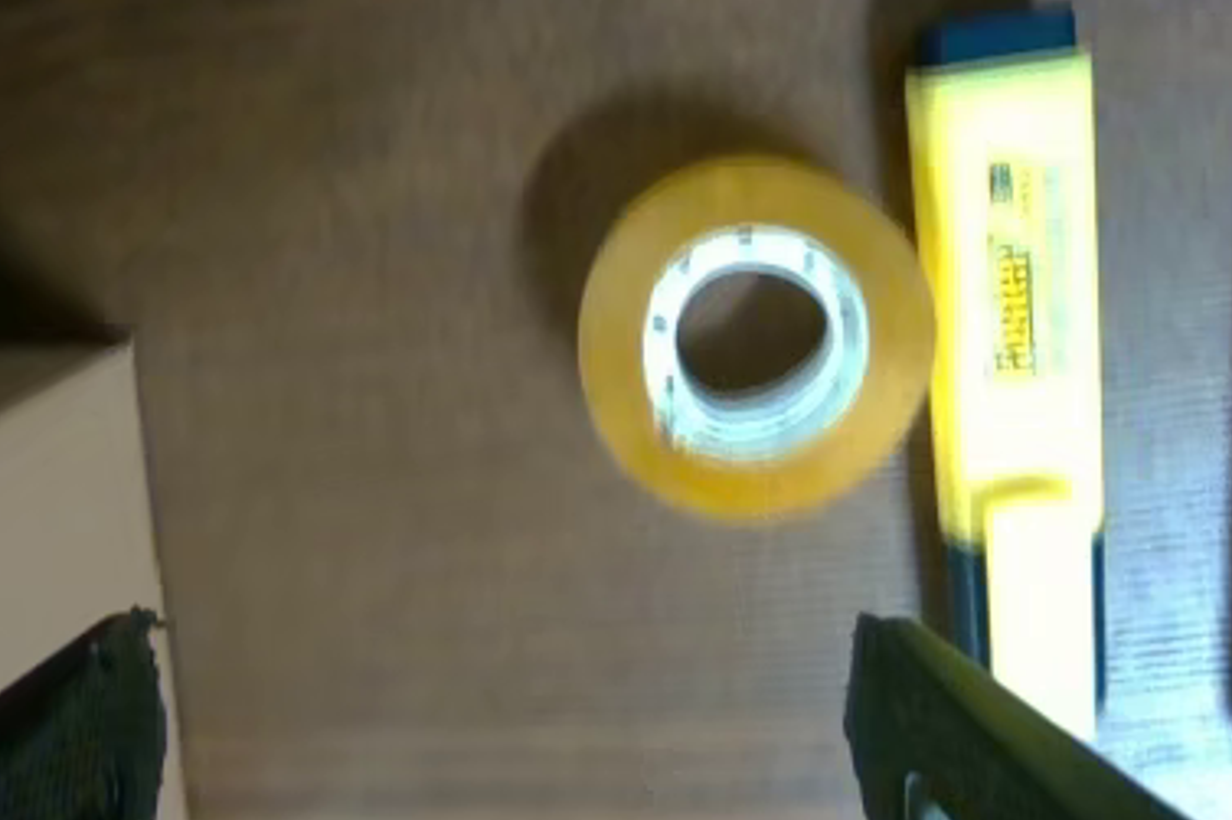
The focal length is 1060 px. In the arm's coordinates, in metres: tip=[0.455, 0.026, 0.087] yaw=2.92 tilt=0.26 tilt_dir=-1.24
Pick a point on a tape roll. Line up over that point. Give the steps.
Tape roll: at (753, 452)
Where the gripper would land: (583, 394)
Gap right in the image ≈ 0.027 m
Gap up in the image ≈ -0.008 m
Image right, in the arm's axes = (cos(yaw), sin(yaw)) = (cos(2.92), sin(2.92)) = (-0.976, 0.220)
Image up, in the arm's axes = (-sin(yaw), cos(yaw)) = (-0.220, -0.976)
Move = gap right × image right + gap up × image up = 0.027 × (-0.976, 0.220) + (-0.008) × (-0.220, -0.976) = (-0.025, 0.014) m
Goal = tip + move = (0.455, 0.026) + (-0.025, 0.014) = (0.430, 0.040) m
Distance to move = √((-0.025)² + 0.014²) = 0.029 m
Lined up to begin with (within 0.02 m)? 0.029 ≥ 0.02, so no
